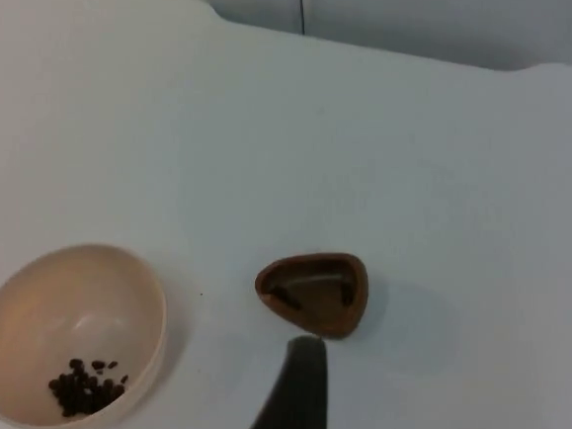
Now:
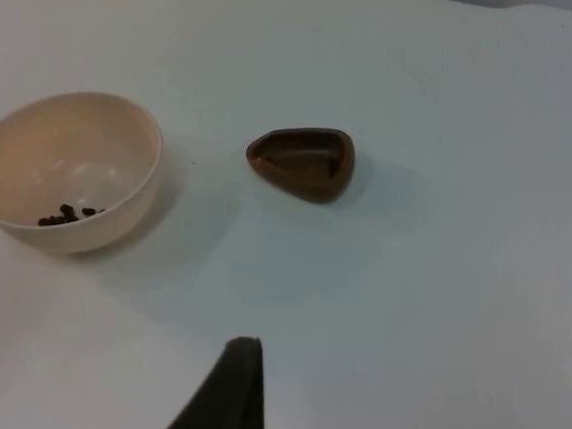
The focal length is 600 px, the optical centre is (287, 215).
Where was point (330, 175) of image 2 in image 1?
[344, 305]
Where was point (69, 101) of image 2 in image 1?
[66, 257]
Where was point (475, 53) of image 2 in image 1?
[487, 132]
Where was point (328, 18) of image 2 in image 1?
[328, 97]
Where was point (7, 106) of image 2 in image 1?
[4, 236]
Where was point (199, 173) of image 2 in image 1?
[207, 307]
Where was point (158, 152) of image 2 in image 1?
[163, 324]
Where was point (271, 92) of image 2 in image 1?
[274, 197]
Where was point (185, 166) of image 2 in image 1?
[192, 299]
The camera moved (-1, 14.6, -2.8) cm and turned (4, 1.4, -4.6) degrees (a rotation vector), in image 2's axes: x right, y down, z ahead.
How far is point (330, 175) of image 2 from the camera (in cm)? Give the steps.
Match in image 1: (344, 305)
Lens distortion: small
Without the rotation = (344, 305) rotated by (-4, -1.4, 4.6) degrees = (321, 352)
Disparity in y = 352 - 175 = 177 px
Pixels from centre = 352 - 215 = 137 px
Depth = (focal length * move down - pixels from centre * move ahead) / disparity = (600 * 14.6 - 137 * (-2.8)) / 177 = (8760 - (-383.6)) / 177 = 9143.6 / 177 = 51.7 cm
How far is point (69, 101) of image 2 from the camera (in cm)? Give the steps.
Match in image 1: (66, 257)
Lens distortion: small
Without the rotation = (66, 257) rotated by (-4, -1.4, 4.6) degrees = (43, 281)
Disparity in y = 281 - 101 = 180 px
Pixels from centre = 281 - 215 = 66 px
Depth = (focal length * move down - pixels from centre * move ahead) / disparity = (600 * 14.6 - 66 * (-2.8)) / 180 = (8760 - (-184.8)) / 180 = 8944.8 / 180 = 49.7 cm
